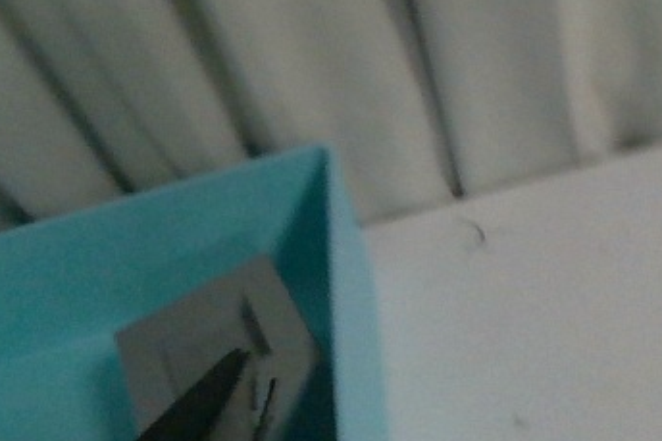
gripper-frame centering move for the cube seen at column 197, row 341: 5.1 inches left, 7.5 inches down
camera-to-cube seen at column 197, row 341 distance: 15.1 inches
